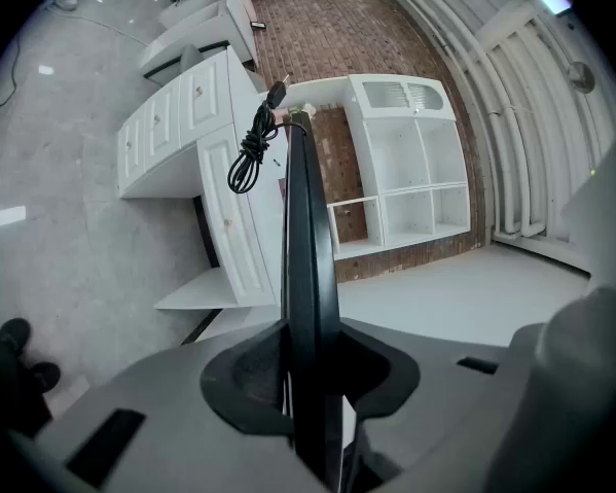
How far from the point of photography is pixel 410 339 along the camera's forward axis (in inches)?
2.59

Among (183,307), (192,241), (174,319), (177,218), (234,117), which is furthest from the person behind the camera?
(192,241)

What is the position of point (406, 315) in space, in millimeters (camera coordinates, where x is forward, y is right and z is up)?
(736, 539, -378)

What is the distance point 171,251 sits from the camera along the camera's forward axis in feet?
2.624

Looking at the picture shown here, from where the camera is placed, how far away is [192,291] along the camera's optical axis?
2.367 feet

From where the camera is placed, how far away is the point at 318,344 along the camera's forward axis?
0.091 metres

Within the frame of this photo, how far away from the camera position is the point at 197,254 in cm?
103.9

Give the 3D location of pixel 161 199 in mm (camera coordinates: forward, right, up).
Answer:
(748, -934, 301)

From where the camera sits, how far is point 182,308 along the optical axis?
563 millimetres

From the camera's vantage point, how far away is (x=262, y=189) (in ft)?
1.771

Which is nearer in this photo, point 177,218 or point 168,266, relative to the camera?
point 168,266

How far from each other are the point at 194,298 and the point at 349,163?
4.086ft

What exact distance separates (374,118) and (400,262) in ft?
3.402

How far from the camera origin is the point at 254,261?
1.597 ft

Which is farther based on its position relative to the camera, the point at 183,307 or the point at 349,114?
the point at 349,114

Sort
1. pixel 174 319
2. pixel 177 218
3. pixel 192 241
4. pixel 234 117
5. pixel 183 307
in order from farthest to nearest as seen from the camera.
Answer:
pixel 192 241
pixel 177 218
pixel 174 319
pixel 183 307
pixel 234 117

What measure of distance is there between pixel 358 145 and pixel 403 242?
0.644 meters

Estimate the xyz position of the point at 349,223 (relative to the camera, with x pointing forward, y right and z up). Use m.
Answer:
(1.106, 0.299, 0.164)

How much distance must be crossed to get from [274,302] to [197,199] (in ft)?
3.521

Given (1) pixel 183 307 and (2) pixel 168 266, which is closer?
(1) pixel 183 307

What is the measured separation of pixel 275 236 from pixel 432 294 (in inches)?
39.17

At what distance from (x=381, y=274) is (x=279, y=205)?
37.74 inches

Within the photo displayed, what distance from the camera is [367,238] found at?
44.23 inches
